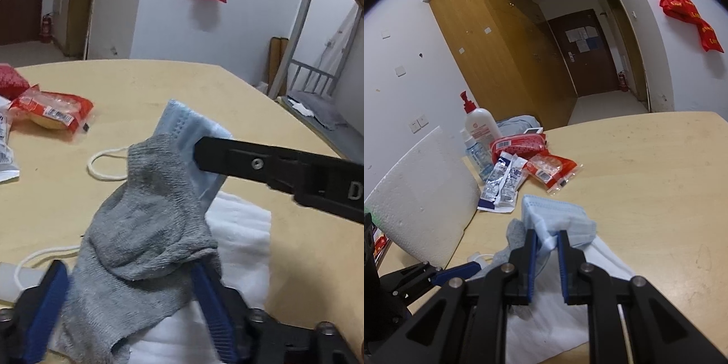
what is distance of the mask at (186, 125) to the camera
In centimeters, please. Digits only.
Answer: 13.6
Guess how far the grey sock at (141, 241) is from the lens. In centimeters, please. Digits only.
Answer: 11.2
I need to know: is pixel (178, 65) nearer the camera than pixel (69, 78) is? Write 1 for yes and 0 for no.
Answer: 0
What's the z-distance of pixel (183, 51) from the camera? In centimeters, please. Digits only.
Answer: 165.5
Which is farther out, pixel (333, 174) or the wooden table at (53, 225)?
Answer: wooden table at (53, 225)
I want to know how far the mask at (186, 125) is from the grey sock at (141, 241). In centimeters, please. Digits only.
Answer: 6.5
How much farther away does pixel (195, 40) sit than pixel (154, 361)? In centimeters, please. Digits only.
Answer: 153.3
